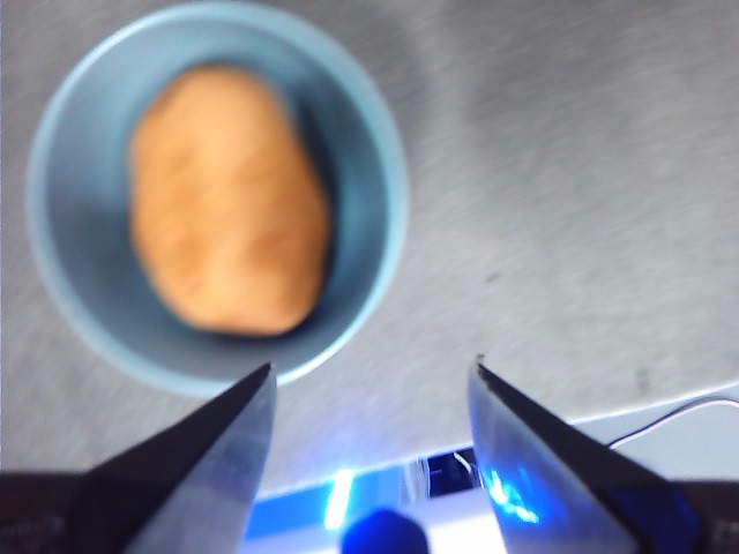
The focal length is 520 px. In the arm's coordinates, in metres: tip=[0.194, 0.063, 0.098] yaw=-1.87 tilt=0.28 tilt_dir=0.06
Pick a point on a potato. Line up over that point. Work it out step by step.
Potato: at (229, 200)
Where the gripper would land: (398, 310)
Error right in the image ≈ -0.052 m
Error up in the image ≈ 0.046 m
Image right, in the arm's axes = (cos(yaw), sin(yaw)) = (cos(-1.87), sin(-1.87)) = (-0.295, -0.956)
Image up, in the arm's axes = (-sin(yaw), cos(yaw)) = (0.956, -0.295)
Move = error right * image right + error up * image up = -0.052 * (-0.295, -0.956) + 0.046 * (0.956, -0.295) = (0.059, 0.036) m
Goal = tip + move = (0.194, 0.063) + (0.059, 0.036) = (0.253, 0.099) m
Length of the move = sqrt(0.059^2 + 0.036^2) = 0.069 m
Lined up before the move (within 0.02 m)? 0.069 >= 0.02, so no
